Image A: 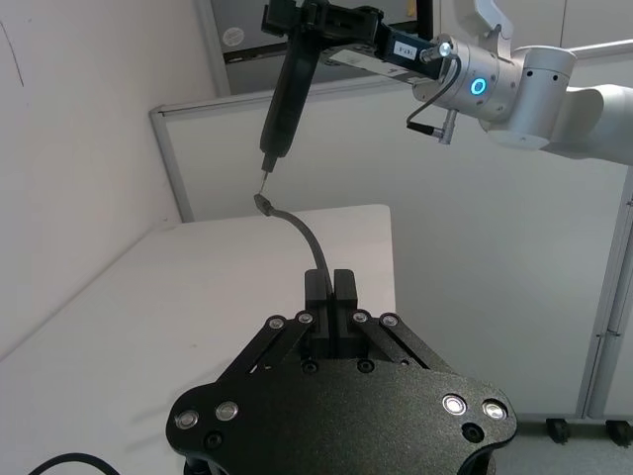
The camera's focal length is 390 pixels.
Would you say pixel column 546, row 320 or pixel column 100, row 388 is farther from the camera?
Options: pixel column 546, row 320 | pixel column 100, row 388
pixel column 546, row 320

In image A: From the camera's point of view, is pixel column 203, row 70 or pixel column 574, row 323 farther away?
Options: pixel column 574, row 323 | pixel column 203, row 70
pixel column 203, row 70

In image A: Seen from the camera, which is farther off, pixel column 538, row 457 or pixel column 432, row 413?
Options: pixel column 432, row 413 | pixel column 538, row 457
pixel column 538, row 457

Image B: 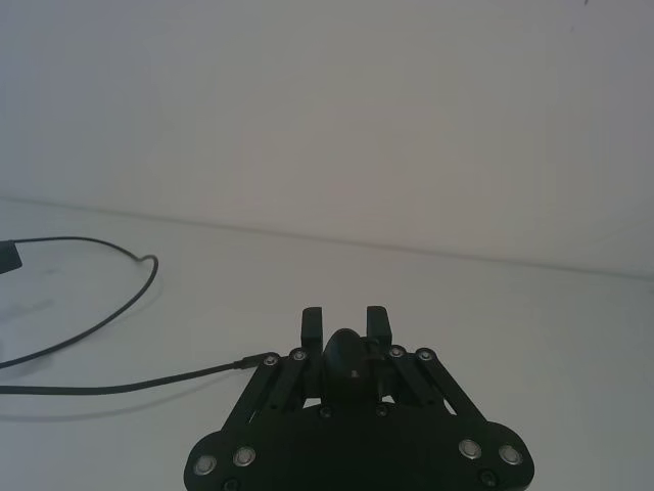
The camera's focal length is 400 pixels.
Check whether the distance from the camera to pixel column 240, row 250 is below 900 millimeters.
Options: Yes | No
Yes

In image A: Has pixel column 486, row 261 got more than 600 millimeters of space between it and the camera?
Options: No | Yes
Yes

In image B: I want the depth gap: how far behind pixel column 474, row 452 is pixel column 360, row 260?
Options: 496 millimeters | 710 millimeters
496 millimeters

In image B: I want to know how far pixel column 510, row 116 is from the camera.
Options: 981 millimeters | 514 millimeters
514 millimeters

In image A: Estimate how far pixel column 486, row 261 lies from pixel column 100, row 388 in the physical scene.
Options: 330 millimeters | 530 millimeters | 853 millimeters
853 millimeters

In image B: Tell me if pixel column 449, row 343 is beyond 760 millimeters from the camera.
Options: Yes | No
No

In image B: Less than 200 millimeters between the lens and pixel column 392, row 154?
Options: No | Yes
No

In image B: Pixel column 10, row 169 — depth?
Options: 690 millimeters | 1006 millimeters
690 millimeters

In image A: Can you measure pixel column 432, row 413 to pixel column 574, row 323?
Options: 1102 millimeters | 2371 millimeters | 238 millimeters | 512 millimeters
1102 millimeters

